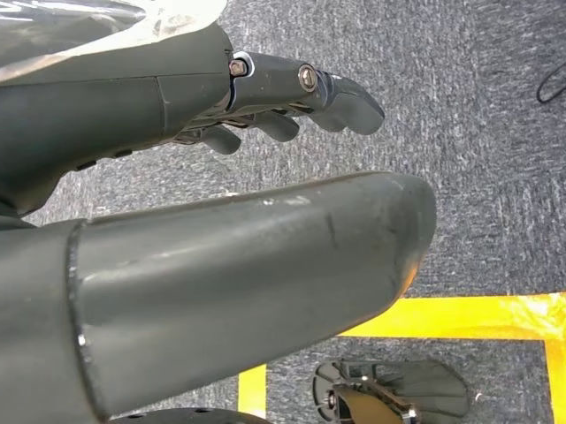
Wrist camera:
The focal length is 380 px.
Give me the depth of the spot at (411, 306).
approximately 564 mm
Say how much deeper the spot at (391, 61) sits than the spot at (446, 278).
approximately 102 mm
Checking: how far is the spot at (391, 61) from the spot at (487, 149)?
approximately 224 mm
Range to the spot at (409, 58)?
approximately 642 mm
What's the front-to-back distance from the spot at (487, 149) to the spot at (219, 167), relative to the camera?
approximately 211 mm
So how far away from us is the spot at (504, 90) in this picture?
approximately 570 mm
